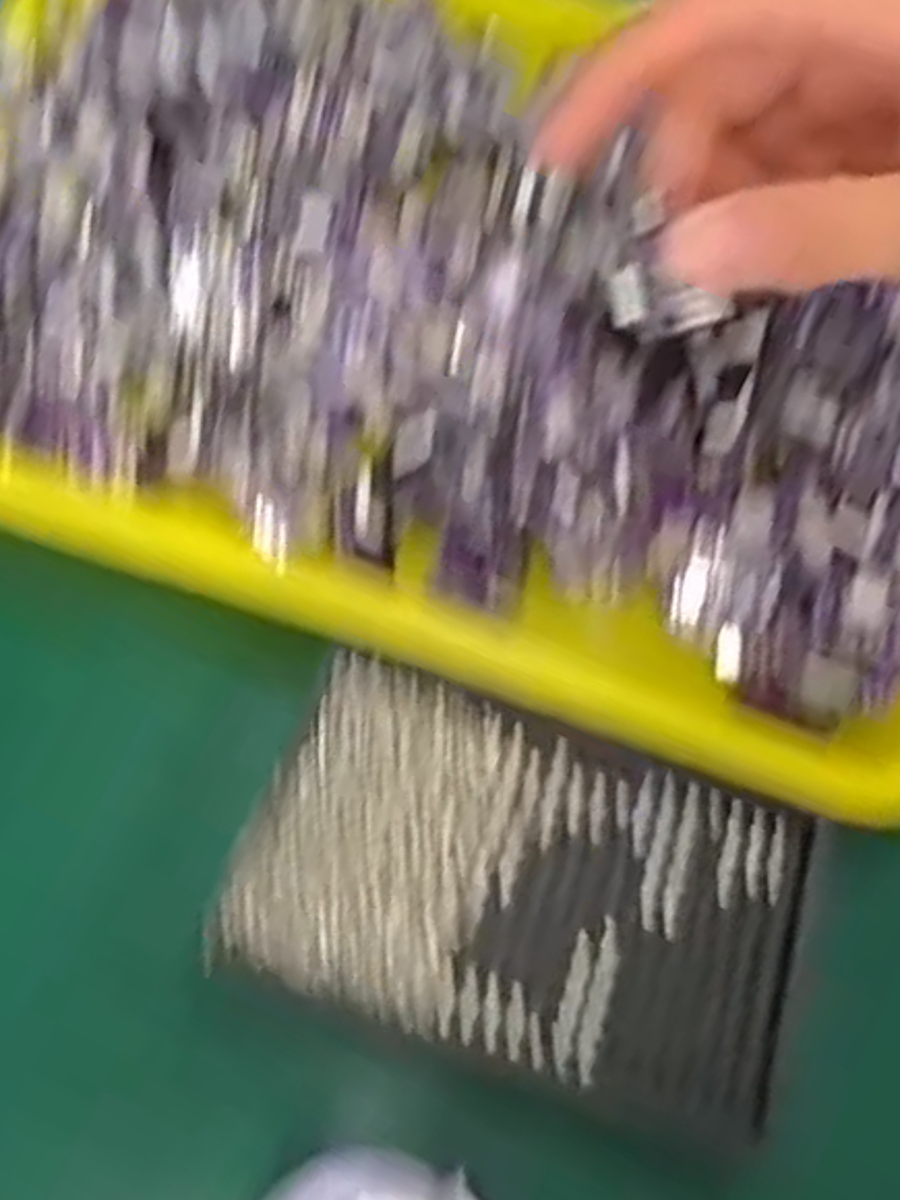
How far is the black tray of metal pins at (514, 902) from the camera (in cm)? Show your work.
Endpoints: (242, 831), (786, 1032)
Actual span ≈ 14.7 cm
Apparent span = sqrt((786 - 242)^2 + (1032 - 831)^2) = 580 px
Focal length ≈ 1270 px
Distance = focal length * actual span / apparent span = 1270 * 14.7 / 580 = 32.2 cm
